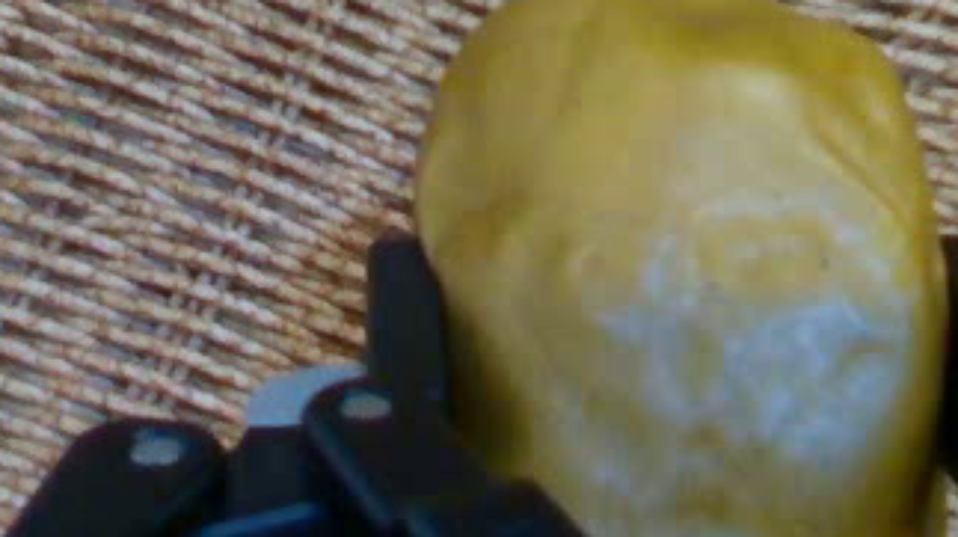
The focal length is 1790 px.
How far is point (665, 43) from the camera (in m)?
0.173
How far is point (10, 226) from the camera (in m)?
0.283
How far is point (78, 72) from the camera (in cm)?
29.1
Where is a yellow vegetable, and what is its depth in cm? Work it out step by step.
Pixel: (677, 226)
Edges: (446, 289), (944, 289)
Apparent size = 944 − 446 = 498 px
Real size ≈ 4.5 cm
Distance = focal length × real size ÷ apparent size = 1790 × 4.5 ÷ 498 = 16.2 cm
